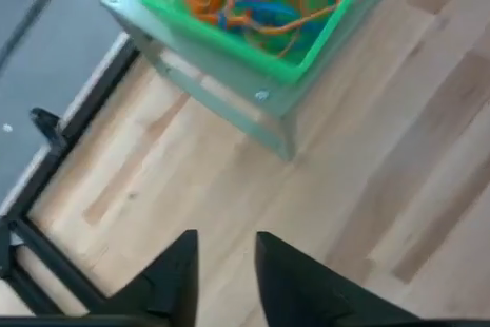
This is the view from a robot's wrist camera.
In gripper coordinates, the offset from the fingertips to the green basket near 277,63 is 0.045 metres to the right, 0.059 metres up and 0.149 metres forward.
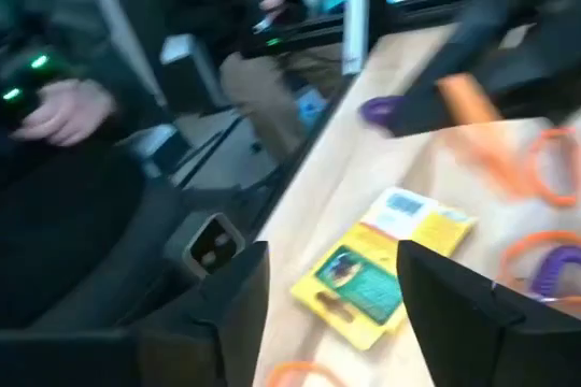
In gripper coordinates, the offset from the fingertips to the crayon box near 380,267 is 0.039 metres to the right, 0.075 metres down and 0.107 metres forward.
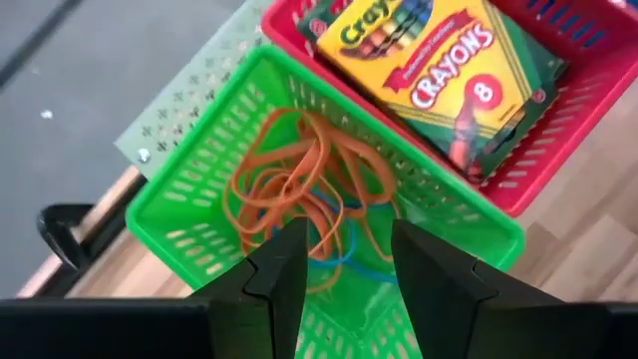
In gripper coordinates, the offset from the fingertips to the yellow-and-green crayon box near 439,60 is 0.047 metres to the right, 0.058 metres up and 0.070 metres forward.
